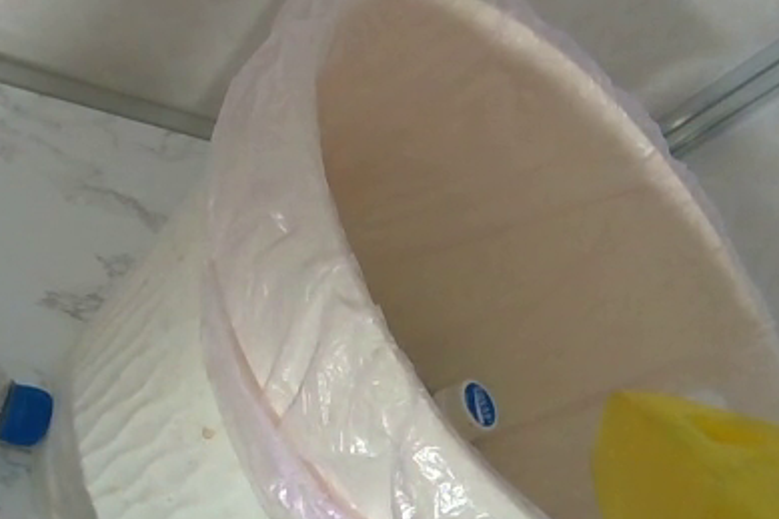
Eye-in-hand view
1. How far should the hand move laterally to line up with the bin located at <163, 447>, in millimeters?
left: 49 millimeters
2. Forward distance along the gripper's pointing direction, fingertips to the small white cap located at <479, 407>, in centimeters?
about 24.2 centimeters
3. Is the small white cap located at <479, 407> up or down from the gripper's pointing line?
down
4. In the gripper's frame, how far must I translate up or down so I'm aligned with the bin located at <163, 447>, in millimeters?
down: 168 millimeters
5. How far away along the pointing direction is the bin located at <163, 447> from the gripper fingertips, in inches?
about 5.8 inches
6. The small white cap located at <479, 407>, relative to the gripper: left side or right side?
right
